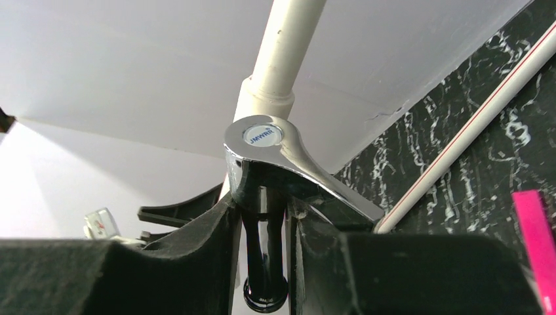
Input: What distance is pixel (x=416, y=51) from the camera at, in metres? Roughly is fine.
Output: About 0.53 metres.
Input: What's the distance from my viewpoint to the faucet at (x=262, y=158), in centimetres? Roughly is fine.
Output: Depth: 12 centimetres.
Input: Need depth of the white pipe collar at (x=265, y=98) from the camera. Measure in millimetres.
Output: It's about 158 millimetres away.
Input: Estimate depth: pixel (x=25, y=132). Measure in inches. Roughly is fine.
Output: Around 31 inches.
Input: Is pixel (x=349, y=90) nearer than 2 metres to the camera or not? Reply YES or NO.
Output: YES
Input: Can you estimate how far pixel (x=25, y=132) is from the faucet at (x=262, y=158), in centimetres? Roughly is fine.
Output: About 97 centimetres, straight-line.
